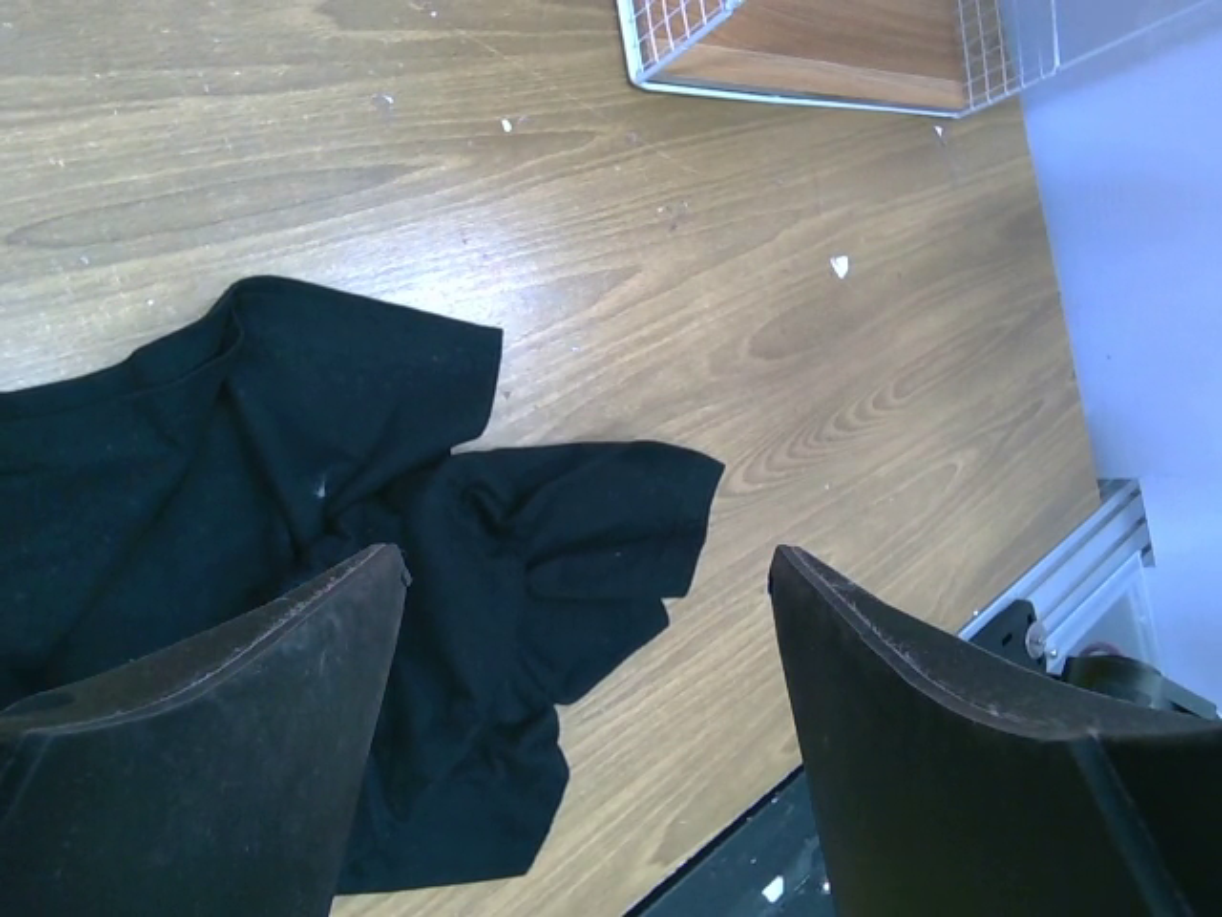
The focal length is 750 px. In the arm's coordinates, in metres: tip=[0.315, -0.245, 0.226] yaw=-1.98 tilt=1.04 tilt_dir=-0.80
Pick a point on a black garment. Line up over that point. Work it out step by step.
Black garment: pixel (184, 482)
Where the gripper would land: (352, 534)
Error right in the picture ~ -0.061 m
Error up in the picture ~ 0.020 m
Picture right, in the arm's axes = (cos(yaw), sin(yaw)) = (cos(-1.98), sin(-1.98)) = (-0.398, -0.917)
Picture up, in the arm's axes = (-sin(yaw), cos(yaw)) = (0.917, -0.398)
Move = error right * picture right + error up * picture up = -0.061 * (-0.398, -0.917) + 0.020 * (0.917, -0.398) = (0.043, 0.048) m
New position = tip + move = (0.315, -0.245) + (0.043, 0.048) = (0.358, -0.197) m
Length of the move = sqrt(0.043**2 + 0.048**2) = 0.064 m
Lined up before the move (within 0.02 m)? 0.064 >= 0.02, so no
